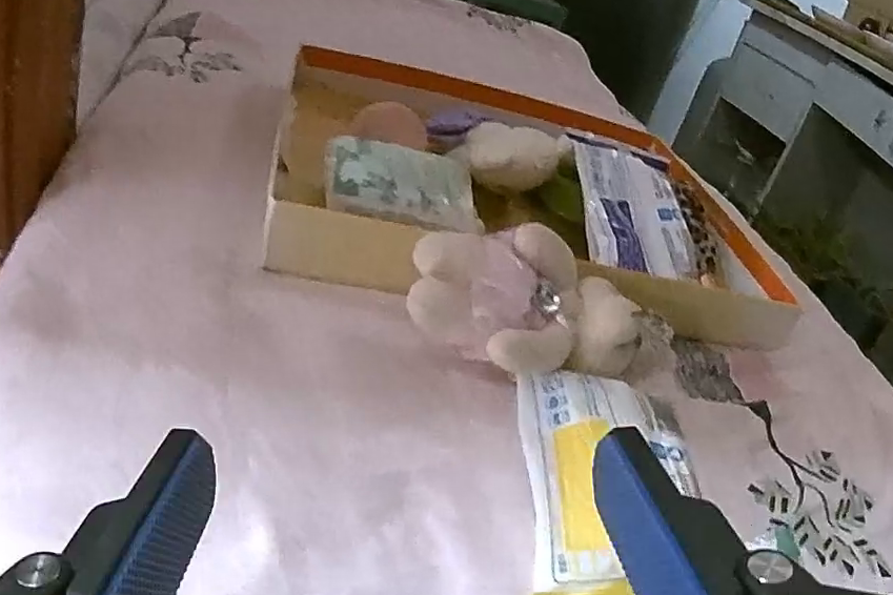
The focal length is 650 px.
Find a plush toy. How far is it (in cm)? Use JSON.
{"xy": [506, 298], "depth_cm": 24.6}
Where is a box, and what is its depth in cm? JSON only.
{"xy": [307, 241], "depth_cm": 26.1}
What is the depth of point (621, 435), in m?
0.109
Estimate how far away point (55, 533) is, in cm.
14.5
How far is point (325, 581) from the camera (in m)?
0.160
